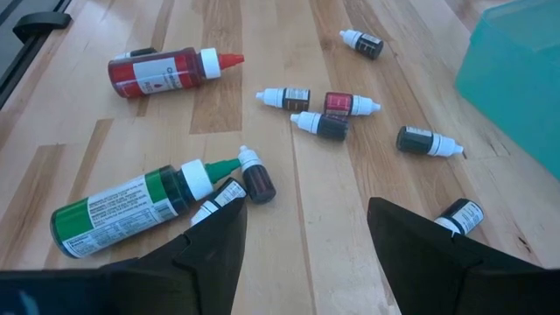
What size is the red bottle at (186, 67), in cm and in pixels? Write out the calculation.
True size ≈ 12.2 cm
Opposite edges: (110, 80), (243, 59)
Size in pixels = √((243 − 110)² + (80 − 59)²) = 135 px
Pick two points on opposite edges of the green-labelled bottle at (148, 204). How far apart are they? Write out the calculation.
True size ≈ 3.3 cm
Opposite edges: (137, 178), (156, 224)
Size in pixels = √((156 − 137)² + (224 − 178)²) = 50 px
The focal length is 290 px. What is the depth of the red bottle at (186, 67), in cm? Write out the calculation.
Distance from the camera = focal length × true size / size in pixels = 290 × 12.2 / 135 = 26.2 cm
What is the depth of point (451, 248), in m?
0.065
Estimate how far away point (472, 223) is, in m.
0.183
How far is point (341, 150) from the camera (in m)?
0.236
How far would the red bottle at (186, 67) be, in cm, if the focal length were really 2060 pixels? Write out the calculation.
Distance from the camera = focal length × true size / size in pixels = 2060 × 12.2 / 135 = 186.2 cm
